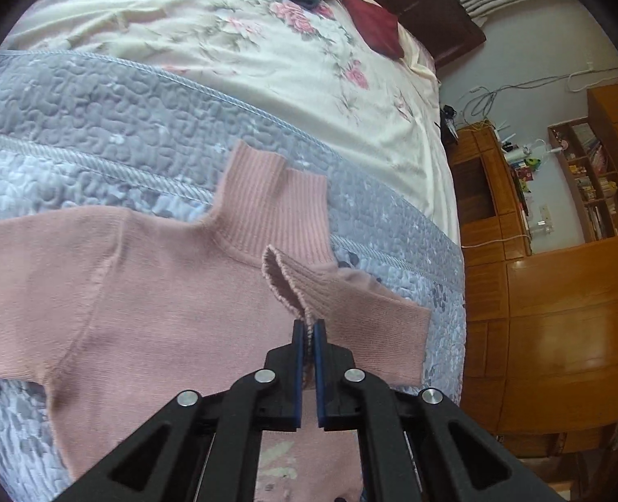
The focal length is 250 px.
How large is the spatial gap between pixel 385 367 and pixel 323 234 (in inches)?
7.47

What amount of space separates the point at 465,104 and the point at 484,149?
0.400 metres

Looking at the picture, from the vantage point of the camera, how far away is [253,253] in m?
0.291

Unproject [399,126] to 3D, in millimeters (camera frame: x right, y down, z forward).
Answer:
(257, -357, 619)

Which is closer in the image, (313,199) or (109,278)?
(109,278)

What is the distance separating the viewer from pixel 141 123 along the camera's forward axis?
23.0 cm

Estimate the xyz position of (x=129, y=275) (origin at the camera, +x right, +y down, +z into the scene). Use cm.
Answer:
(-17.4, 2.1, 19.7)

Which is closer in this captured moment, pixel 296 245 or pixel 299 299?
pixel 299 299

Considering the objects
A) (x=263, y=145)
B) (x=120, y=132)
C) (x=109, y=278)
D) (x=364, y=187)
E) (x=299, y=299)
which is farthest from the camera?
(x=364, y=187)

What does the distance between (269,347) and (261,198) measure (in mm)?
183

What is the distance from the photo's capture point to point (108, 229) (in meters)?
0.191

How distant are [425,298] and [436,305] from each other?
0.074m

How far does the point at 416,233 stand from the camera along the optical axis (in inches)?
20.88

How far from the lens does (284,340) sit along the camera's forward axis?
0.281 m

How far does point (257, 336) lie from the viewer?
0.264 m

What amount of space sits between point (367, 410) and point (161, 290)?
0.743 feet

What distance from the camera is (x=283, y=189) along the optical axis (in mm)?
340

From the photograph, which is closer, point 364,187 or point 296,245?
point 296,245

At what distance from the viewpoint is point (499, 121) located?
1.474m

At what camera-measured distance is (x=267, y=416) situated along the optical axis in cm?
6.1

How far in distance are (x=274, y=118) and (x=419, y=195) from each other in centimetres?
41.7

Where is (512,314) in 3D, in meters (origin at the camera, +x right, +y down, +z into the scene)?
(1.259, 0.372, 1.131)

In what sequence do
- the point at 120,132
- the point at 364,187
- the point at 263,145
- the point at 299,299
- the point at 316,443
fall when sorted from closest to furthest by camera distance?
the point at 299,299, the point at 120,132, the point at 316,443, the point at 263,145, the point at 364,187
